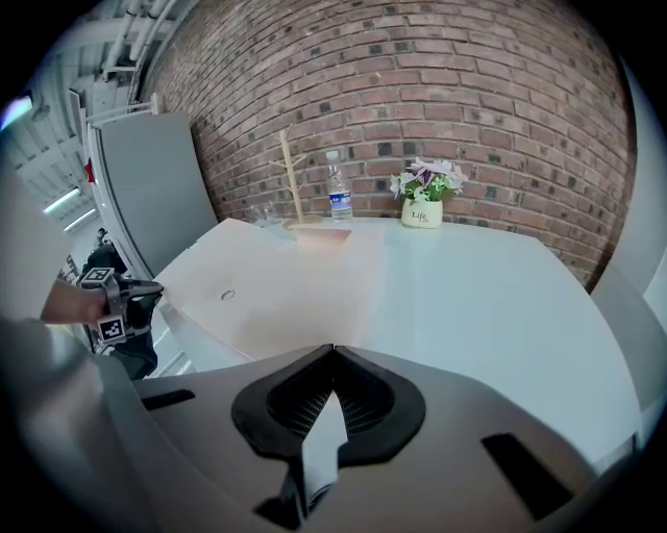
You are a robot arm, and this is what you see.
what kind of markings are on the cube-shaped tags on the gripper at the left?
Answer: They have black and white square patterns, like fiducial markers.
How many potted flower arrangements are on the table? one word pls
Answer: One
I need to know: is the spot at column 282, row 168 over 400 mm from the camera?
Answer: yep
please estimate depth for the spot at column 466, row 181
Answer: Approximately 368 mm.
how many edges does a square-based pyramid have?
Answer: Eight edges.
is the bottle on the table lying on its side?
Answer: No, it's standing upright.
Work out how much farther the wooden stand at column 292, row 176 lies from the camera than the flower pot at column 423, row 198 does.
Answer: 136 mm.
